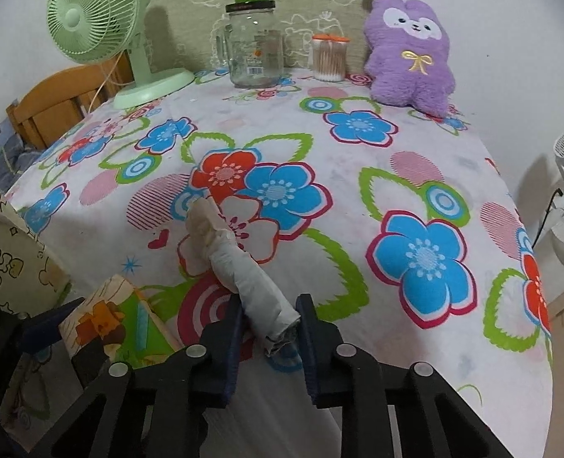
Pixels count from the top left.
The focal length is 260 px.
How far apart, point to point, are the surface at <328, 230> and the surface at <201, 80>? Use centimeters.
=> 42.1 cm
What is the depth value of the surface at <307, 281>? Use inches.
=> 5.4 in
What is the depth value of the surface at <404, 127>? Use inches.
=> 10.2 in
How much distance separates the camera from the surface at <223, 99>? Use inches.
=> 12.7 in
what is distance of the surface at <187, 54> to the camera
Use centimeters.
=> 44.3 cm
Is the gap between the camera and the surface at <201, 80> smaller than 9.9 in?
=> No
